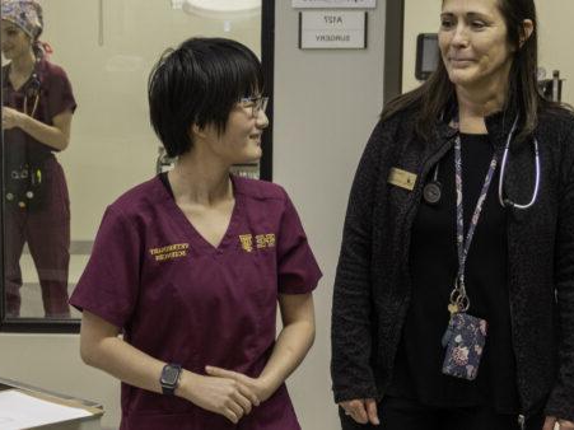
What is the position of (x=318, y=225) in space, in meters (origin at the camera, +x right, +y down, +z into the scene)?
(0.11, 0.04, 2.95)

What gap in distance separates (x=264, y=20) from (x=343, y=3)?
28 centimetres

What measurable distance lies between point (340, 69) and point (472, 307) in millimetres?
1464

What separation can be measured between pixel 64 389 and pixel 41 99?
3.45 feet

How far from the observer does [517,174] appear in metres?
1.56

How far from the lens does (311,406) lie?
301 centimetres

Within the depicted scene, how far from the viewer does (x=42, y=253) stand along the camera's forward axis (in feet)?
10.6

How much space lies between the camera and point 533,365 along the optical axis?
1.56 metres

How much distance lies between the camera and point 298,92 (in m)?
2.89

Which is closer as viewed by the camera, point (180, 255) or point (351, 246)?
point (180, 255)

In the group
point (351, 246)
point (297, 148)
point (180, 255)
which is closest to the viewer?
point (180, 255)

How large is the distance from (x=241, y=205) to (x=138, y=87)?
1.84 meters

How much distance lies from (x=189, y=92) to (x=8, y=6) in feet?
6.23

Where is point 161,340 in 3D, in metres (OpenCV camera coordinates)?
(-0.21, 0.21, 1.43)

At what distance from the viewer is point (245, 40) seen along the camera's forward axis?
300 cm

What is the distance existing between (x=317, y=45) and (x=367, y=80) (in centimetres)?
20

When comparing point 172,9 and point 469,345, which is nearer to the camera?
point 469,345

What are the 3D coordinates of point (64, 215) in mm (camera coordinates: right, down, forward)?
(-824, 2, 3242)

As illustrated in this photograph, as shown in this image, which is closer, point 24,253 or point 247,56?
point 247,56

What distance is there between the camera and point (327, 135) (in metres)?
2.90

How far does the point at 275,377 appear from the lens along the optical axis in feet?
4.71

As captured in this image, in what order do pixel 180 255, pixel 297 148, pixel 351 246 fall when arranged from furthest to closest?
pixel 297 148
pixel 351 246
pixel 180 255

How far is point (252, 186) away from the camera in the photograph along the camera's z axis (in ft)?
5.02
